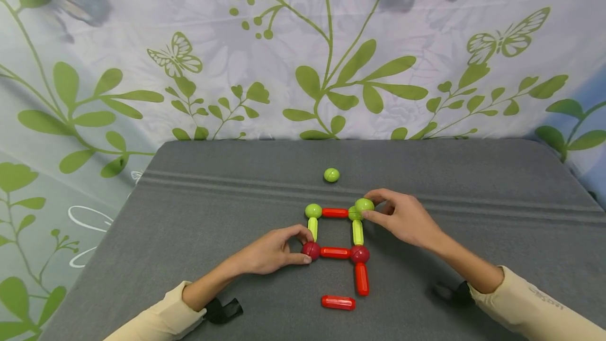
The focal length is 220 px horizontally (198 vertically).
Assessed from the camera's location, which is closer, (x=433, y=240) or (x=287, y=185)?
(x=433, y=240)

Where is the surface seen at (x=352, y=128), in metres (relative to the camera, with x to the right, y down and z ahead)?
(0.139, -0.126, 0.584)

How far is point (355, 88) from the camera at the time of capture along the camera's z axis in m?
0.481

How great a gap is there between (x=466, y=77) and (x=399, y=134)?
182 mm

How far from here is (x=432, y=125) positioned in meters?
0.559

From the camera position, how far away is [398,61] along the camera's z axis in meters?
0.419

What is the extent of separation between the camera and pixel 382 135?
586 mm

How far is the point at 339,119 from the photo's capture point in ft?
1.817

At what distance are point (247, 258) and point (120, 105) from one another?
1.794 ft

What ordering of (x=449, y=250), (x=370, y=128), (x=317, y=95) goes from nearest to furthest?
(x=449, y=250) < (x=317, y=95) < (x=370, y=128)

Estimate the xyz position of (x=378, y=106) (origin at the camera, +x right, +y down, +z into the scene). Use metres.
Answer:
(0.183, -0.165, 0.510)

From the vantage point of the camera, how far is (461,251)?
0.297 metres

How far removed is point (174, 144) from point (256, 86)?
319 mm

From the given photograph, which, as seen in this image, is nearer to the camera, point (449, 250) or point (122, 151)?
point (449, 250)

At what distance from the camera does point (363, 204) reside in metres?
0.402

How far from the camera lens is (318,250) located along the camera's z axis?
39.4 centimetres

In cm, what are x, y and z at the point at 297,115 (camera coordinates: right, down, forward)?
(-0.5, -15.6, 55.8)

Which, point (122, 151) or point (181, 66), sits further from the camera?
point (122, 151)

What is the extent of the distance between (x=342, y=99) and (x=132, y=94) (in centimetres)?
50.6

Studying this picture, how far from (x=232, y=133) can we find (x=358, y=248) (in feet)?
1.509

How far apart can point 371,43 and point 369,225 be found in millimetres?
376

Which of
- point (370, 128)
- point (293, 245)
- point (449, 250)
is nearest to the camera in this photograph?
point (449, 250)

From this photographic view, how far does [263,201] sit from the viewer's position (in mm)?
495
